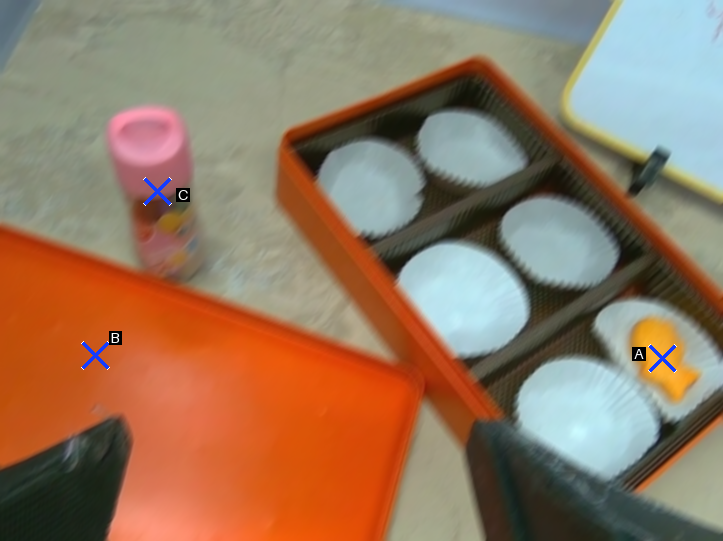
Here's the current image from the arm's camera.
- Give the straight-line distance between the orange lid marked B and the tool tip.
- Looks like 0.270 m.
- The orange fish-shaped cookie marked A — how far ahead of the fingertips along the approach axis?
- 0.182 m or so.
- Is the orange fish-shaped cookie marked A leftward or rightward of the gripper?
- The orange fish-shaped cookie marked A? right.
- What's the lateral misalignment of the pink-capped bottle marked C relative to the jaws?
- Roughly 0.093 m left.
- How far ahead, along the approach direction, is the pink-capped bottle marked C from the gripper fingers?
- 0.192 m forward.
